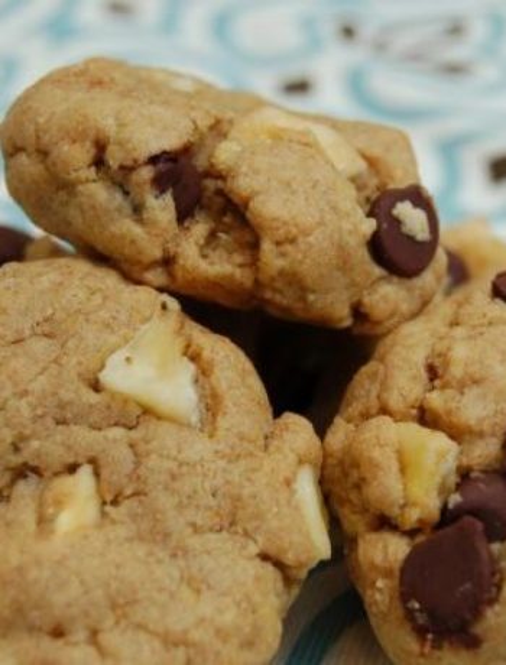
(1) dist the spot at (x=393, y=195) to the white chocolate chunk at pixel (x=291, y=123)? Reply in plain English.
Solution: Around 14 millimetres, point to point.
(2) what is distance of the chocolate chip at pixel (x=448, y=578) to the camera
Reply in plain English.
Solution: 176 millimetres, roughly.
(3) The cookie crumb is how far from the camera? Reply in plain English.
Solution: It's roughly 198 millimetres from the lens.
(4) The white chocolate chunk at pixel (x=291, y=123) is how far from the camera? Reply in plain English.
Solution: About 201 millimetres from the camera.
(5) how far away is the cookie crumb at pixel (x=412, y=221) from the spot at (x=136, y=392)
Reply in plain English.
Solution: Just about 38 millimetres.
